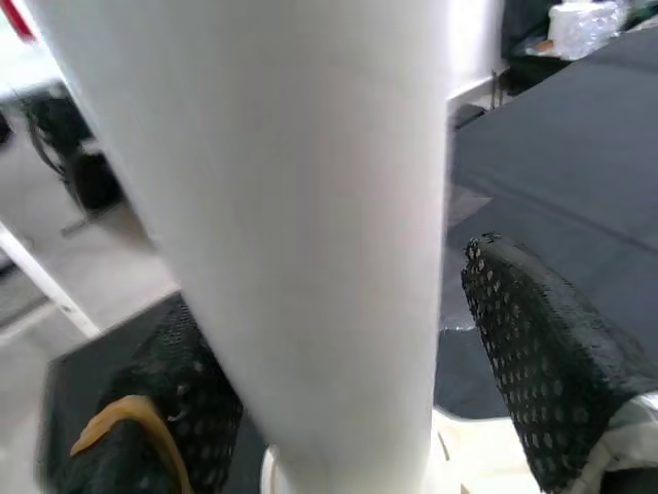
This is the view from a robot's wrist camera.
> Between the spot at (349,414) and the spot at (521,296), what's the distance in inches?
1.4
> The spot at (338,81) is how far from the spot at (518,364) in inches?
2.2
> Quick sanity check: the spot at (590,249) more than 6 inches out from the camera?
yep
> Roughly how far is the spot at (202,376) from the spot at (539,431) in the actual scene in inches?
2.1
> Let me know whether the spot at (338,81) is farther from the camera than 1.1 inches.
yep
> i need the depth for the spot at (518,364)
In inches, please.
2.8
